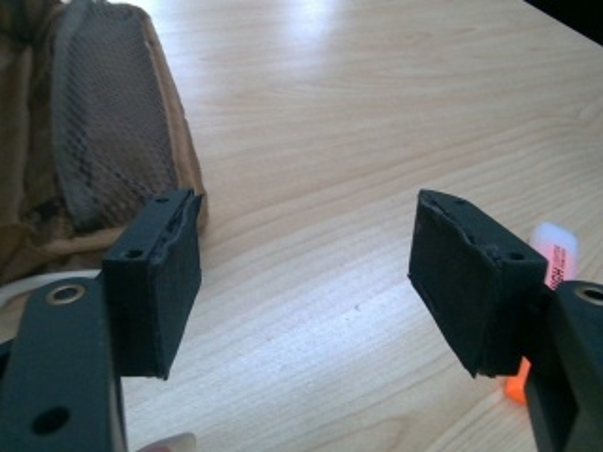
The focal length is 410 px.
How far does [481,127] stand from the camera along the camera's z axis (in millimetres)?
341

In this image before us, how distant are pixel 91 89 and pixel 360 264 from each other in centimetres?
16.8

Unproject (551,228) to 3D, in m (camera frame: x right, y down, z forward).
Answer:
(0.152, 0.002, 0.256)

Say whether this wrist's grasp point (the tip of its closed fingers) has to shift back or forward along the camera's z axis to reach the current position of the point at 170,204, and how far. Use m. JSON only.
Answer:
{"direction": "back", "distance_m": 0.017}

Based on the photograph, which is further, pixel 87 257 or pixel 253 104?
pixel 253 104

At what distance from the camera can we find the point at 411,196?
270mm

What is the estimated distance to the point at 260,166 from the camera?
0.26m

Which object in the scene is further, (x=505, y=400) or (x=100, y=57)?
(x=100, y=57)

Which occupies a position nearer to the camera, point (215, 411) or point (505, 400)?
point (215, 411)

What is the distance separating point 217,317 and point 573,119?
37.1cm

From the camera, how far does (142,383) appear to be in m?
0.17

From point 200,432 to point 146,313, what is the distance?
0.11 meters

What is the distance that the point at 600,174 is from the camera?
0.33 meters

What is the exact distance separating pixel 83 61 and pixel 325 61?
8.22 inches

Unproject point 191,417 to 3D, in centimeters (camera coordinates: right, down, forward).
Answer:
(-4.5, 7.7, 16.2)

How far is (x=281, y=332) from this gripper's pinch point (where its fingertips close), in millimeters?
95

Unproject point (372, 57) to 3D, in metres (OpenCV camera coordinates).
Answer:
(0.065, -0.156, 0.382)

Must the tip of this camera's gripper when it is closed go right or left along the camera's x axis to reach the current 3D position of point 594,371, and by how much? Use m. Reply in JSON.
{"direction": "right", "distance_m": 0.035}

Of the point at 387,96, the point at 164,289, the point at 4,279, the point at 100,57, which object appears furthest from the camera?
the point at 387,96

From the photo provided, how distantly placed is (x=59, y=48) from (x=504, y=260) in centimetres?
24.0

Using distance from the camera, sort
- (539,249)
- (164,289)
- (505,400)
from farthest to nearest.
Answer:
(539,249)
(505,400)
(164,289)

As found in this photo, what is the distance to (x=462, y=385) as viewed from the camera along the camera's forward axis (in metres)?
0.20

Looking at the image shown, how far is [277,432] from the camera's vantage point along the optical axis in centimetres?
16.5

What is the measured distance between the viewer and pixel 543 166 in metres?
0.32

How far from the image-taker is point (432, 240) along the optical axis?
0.10 m

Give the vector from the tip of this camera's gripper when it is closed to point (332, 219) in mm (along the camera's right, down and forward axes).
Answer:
(14, -6, 132)

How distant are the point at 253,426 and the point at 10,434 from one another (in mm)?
134
